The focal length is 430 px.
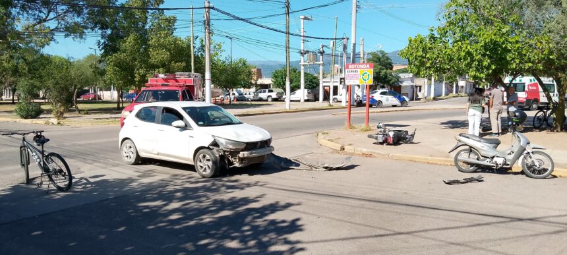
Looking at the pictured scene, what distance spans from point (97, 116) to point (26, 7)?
9184mm

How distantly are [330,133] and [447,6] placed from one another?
5.73 metres

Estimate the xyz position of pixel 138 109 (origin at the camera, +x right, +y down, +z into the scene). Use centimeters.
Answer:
(-330, -41, 978)

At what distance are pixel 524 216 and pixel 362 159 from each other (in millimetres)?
5046

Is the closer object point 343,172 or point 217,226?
point 217,226

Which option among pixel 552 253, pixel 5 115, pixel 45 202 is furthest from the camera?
pixel 5 115

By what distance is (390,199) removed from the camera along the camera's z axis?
6695 mm

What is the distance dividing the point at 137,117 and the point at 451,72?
9940 mm

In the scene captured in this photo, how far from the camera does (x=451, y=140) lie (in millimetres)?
12844

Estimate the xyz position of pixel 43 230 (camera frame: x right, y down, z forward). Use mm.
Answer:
(-2966, 1269, 5297)

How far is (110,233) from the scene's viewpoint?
5.16m

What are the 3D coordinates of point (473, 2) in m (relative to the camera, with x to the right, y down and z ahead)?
(6.01, -3.97, 13.60)

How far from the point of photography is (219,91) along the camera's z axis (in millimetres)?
38750

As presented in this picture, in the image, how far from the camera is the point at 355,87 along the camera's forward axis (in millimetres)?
40969

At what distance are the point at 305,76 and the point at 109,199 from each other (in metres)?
57.9

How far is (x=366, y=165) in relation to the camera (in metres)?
9.90

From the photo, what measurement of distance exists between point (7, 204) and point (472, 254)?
643cm

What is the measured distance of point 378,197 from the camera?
6.86 meters

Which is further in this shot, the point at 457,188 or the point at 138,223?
the point at 457,188

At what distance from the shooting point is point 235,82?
47.9 m

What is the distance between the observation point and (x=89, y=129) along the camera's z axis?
1811 centimetres

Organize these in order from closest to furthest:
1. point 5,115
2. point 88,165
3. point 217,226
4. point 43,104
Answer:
point 217,226
point 88,165
point 5,115
point 43,104

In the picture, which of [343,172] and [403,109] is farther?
[403,109]
